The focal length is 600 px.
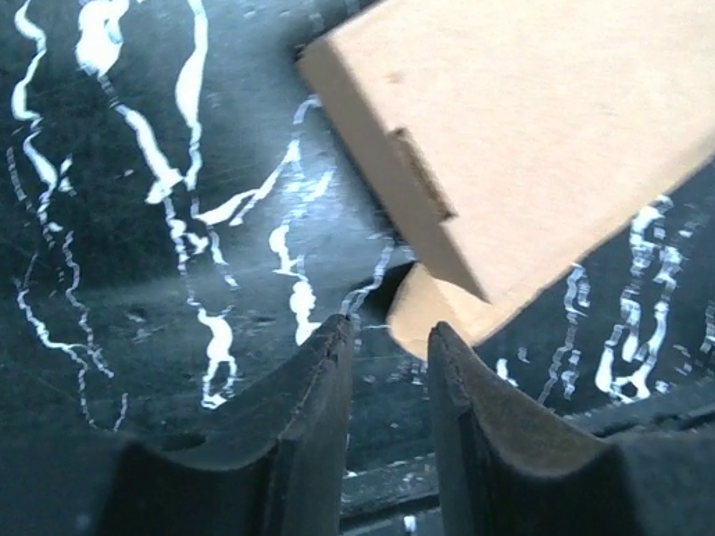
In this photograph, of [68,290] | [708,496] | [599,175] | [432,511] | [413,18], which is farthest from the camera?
[432,511]

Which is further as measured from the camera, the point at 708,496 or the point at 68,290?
the point at 68,290

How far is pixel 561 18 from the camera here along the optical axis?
168mm

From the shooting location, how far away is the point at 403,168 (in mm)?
174

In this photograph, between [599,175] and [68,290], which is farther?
[68,290]

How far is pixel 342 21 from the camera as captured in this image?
7.98 inches

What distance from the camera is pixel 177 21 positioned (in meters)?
0.187

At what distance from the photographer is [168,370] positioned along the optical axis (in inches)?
8.89

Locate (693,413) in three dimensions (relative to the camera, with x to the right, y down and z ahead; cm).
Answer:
(20.3, 8.8, 34.9)

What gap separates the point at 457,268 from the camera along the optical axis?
0.624 ft

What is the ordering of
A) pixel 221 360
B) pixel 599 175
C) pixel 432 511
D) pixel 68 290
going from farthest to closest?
1. pixel 432 511
2. pixel 221 360
3. pixel 68 290
4. pixel 599 175

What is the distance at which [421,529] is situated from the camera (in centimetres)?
30.5

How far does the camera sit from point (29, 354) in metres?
0.207

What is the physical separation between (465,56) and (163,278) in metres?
0.125

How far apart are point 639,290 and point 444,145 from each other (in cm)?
18.3

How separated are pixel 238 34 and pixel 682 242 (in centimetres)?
23.7

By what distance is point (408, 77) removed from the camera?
0.529 ft

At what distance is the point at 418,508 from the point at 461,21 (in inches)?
9.21

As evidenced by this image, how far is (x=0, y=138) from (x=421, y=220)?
12.8cm

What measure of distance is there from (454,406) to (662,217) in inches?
9.49

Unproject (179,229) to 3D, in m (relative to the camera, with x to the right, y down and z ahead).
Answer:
(-0.060, -0.013, 0.209)

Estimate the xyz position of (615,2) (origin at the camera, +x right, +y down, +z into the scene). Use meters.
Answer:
(0.077, -0.079, 0.172)
